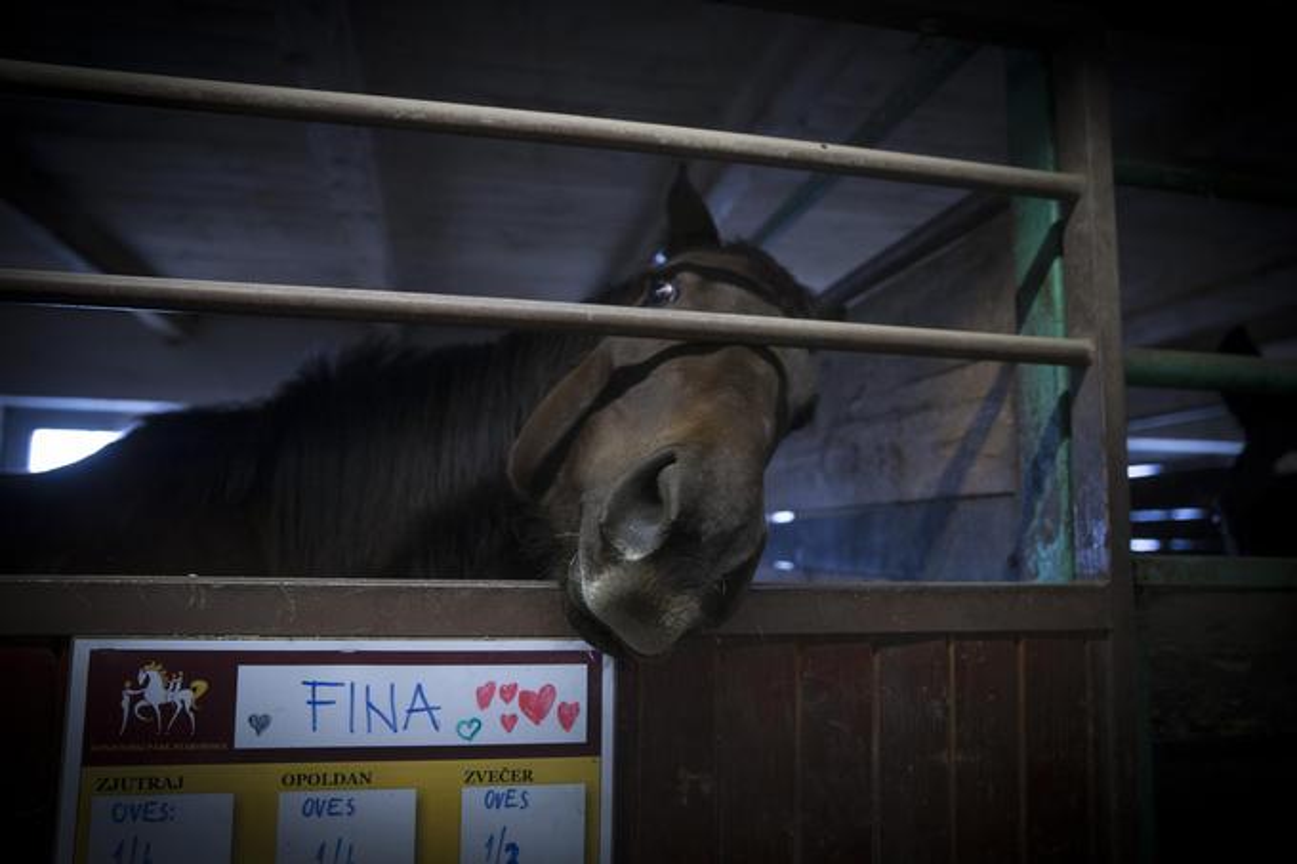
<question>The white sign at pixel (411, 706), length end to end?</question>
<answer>290 mm</answer>
